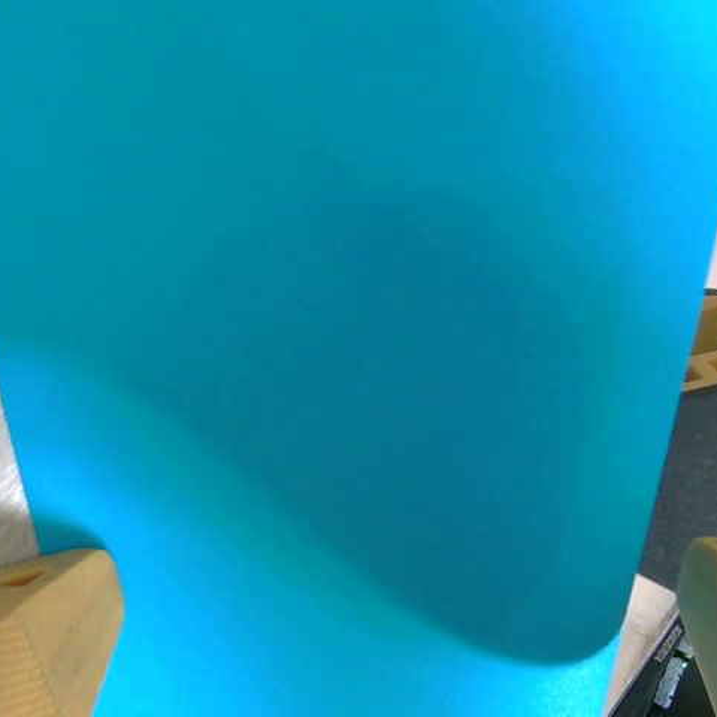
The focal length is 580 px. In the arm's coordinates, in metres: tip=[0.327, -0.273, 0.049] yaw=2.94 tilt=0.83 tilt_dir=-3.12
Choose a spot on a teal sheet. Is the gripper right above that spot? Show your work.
Teal sheet: at (338, 275)
Spot straight below the gripper: (391, 567)
Gap right in the picture ≈ -0.008 m
Gap up in the picture ≈ 0.047 m
Picture right, in the arm's axes = (cos(yaw), sin(yaw)) = (cos(2.94), sin(2.94)) = (-0.980, 0.200)
Picture up, in the arm's axes = (-sin(yaw), cos(yaw)) = (-0.200, -0.980)
Move = gap right · picture right + gap up · picture up = -0.008 · (-0.980, 0.200) + 0.047 · (-0.200, -0.980) = (-0.002, -0.048) m
Goal = tip + move = (0.327, -0.273) + (-0.002, -0.048) = (0.325, -0.321) m
Length of the move = √((-0.002)² + (-0.048)²) = 0.048 m
Lined up (within 0.02 m)? 0.048 ≥ 0.02, so no
